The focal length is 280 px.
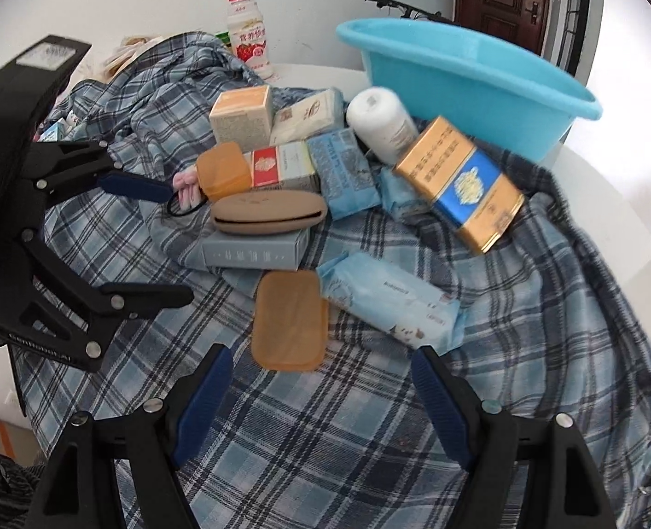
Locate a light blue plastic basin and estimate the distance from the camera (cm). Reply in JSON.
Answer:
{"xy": [467, 80], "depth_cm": 15.2}

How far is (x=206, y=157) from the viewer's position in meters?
0.220

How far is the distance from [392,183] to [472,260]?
8.3 cm

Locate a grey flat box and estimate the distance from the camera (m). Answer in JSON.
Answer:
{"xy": [254, 251], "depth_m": 0.167}

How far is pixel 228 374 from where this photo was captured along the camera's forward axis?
10.4 cm

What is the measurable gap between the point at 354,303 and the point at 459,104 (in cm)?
17.3

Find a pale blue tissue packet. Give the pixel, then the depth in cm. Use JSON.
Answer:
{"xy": [390, 301], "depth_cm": 14.5}

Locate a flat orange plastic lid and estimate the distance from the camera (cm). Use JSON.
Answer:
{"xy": [288, 322], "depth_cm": 15.5}

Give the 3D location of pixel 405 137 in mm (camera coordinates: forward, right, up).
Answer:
(176, 55, 87)

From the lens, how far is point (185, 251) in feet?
0.667

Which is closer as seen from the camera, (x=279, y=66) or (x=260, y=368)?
(x=260, y=368)

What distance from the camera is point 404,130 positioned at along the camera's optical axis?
6.74 inches

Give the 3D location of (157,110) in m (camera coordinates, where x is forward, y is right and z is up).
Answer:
(0.276, -0.214, 0.199)

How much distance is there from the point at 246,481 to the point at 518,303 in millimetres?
197

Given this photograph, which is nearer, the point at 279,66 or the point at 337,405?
the point at 337,405

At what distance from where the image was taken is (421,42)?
299 mm

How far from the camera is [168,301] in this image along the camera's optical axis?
0.443ft

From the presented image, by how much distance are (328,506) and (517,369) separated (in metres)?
0.135

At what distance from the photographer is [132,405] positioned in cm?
14.4

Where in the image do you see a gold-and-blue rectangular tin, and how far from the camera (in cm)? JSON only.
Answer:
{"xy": [459, 186], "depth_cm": 16.5}

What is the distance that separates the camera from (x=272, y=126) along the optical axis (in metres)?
0.270

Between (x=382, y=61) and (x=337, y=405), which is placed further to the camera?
(x=382, y=61)

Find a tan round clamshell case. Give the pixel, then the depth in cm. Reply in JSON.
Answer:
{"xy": [270, 211], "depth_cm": 16.0}
